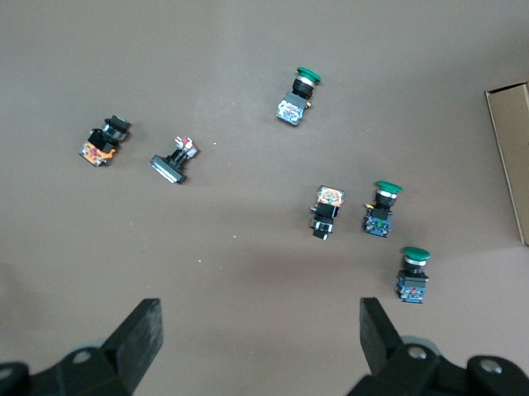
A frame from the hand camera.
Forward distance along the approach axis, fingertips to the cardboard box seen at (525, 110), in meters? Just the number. 0.271
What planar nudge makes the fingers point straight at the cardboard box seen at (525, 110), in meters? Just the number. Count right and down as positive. [0.317, -0.125]
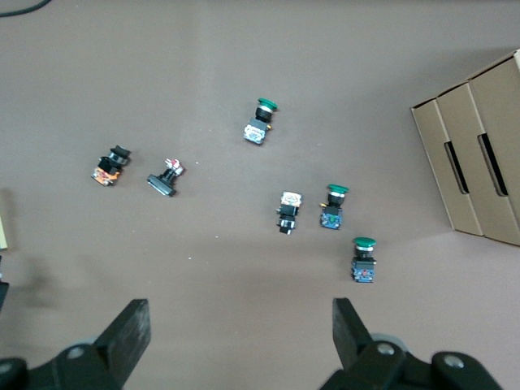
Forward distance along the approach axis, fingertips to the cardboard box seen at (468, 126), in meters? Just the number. 0.282
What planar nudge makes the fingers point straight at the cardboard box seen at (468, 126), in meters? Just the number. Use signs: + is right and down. [0.300, -0.125]
